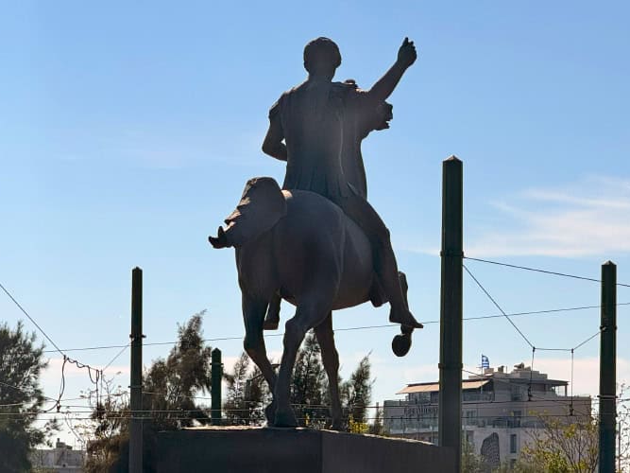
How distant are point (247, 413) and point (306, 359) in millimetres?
3041

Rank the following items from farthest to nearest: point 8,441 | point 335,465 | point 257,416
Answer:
point 8,441 → point 257,416 → point 335,465

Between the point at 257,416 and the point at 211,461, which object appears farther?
the point at 257,416

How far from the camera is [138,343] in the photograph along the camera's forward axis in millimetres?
22960

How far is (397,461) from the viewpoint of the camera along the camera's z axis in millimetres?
14639

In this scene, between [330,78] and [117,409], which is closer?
[330,78]

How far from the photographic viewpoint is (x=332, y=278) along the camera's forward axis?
13.8 meters

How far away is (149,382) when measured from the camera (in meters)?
39.9

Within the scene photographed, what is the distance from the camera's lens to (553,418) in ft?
192

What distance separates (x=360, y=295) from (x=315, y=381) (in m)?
25.1

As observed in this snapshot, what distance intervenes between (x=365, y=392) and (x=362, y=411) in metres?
0.58

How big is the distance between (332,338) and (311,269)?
1.34 meters

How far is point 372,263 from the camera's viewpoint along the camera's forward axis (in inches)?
578

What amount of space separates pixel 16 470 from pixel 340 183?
37409mm

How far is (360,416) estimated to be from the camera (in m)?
40.2

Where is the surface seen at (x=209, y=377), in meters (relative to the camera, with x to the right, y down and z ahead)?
(-2.55, 3.41, 39.63)

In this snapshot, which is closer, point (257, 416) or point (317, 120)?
point (317, 120)

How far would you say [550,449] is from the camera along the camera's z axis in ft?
171

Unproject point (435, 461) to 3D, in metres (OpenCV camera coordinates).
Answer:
(1.14, 2.11, 15.47)

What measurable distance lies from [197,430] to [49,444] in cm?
3866

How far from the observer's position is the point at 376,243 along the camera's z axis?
1471 cm

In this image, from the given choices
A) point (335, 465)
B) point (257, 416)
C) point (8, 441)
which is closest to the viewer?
point (335, 465)

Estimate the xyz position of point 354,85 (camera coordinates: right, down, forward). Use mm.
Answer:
(363, -1377, 15007)
